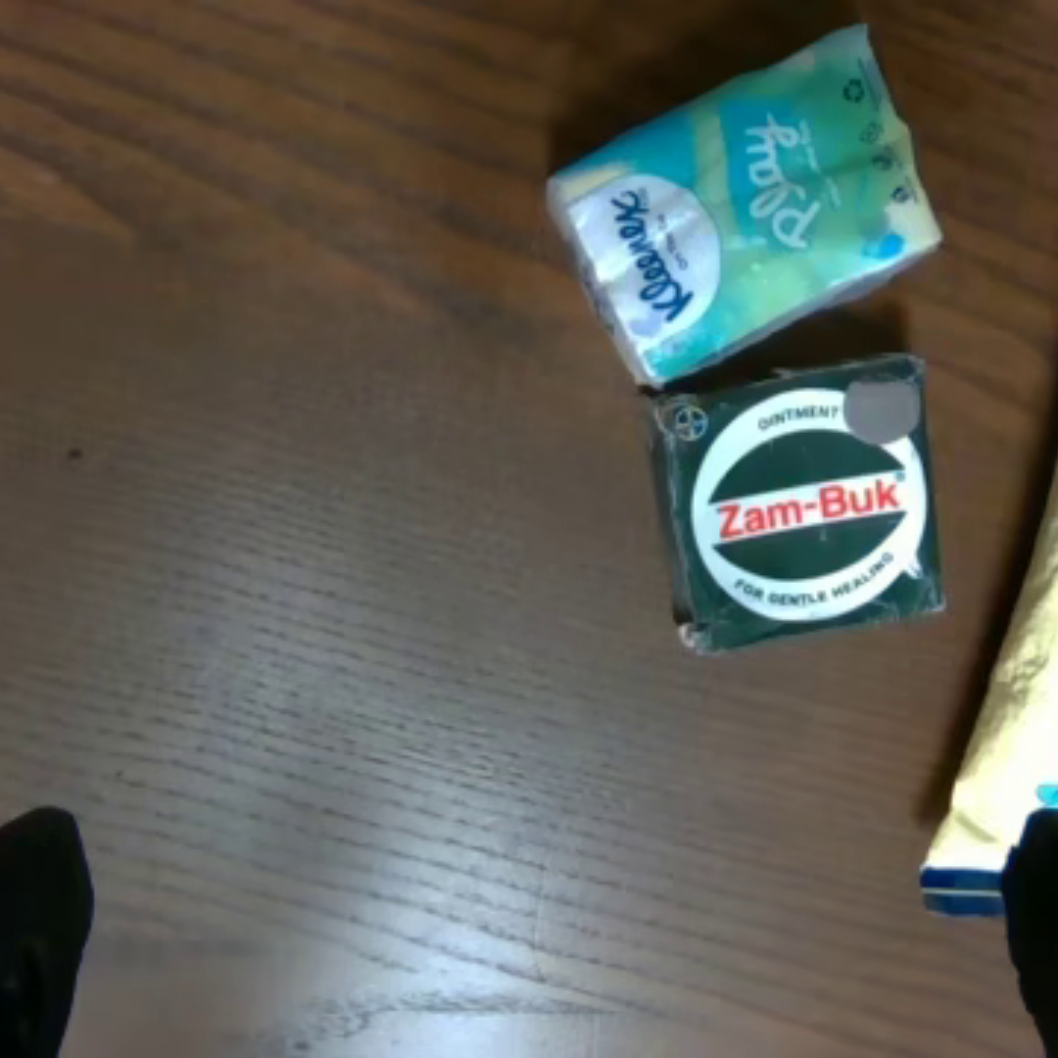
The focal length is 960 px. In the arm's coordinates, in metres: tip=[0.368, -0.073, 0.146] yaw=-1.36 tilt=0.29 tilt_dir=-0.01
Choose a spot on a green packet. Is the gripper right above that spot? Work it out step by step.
Green packet: pixel (745, 210)
Where the gripper would land: (497, 556)
Error right in the image: about 0.051 m
Error up in the image: about 0.082 m
Image right, in the arm's axes = (cos(yaw), sin(yaw)) = (cos(-1.36), sin(-1.36)) = (0.209, -0.978)
Image up, in the arm's axes = (-sin(yaw), cos(yaw)) = (0.978, 0.209)
Move = error right * image right + error up * image up = 0.051 * (0.209, -0.978) + 0.082 * (0.978, 0.209) = (0.091, -0.033) m
Goal = tip + move = (0.368, -0.073) + (0.091, -0.033) = (0.459, -0.106) m
Length of the move = sqrt(0.091^2 + (-0.033)^2) = 0.097 m
Lined up (within 0.02 m)? 0.097 >= 0.02, so no
